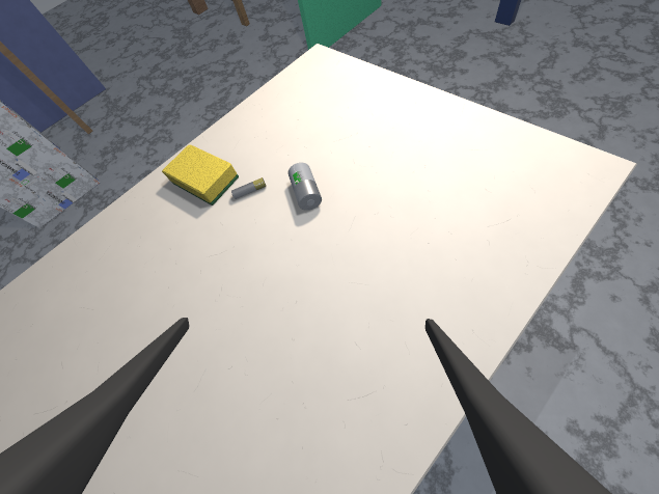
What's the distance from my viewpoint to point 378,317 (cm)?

34.9 cm

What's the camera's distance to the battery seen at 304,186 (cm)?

41.4 cm

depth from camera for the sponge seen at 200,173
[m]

0.460 m

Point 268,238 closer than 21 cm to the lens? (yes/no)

No

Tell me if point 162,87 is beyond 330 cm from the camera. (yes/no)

No

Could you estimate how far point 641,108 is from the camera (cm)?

144.2 cm

